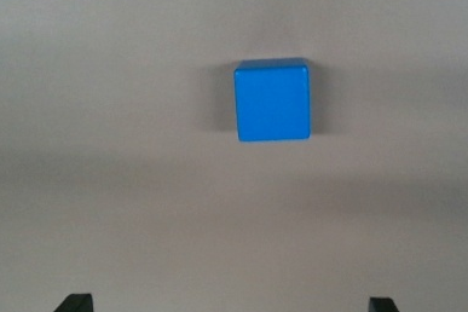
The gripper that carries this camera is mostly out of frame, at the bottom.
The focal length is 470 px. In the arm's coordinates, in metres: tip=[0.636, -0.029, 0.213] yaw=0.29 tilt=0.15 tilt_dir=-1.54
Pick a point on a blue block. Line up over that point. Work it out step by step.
Blue block: pixel (270, 87)
Where the gripper would land: (260, 144)
Gap right in the image ≈ 0.009 m
Gap up in the image ≈ 0.053 m
Image right, in the arm's axes = (cos(yaw), sin(yaw)) = (cos(0.29), sin(0.29)) = (0.958, 0.286)
Image up, in the arm's axes = (-sin(yaw), cos(yaw)) = (-0.286, 0.958)
Move = gap right · image right + gap up · image up = 0.009 · (0.958, 0.286) + 0.053 · (-0.286, 0.958) = (-0.007, 0.053) m
Target = tip + move = (0.636, -0.029) + (-0.007, 0.053) = (0.629, 0.024) m
Distance to move = √((-0.007)² + 0.053²) = 0.053 m
Lined up already (within 0.02 m)? 0.053 ≥ 0.02, so no
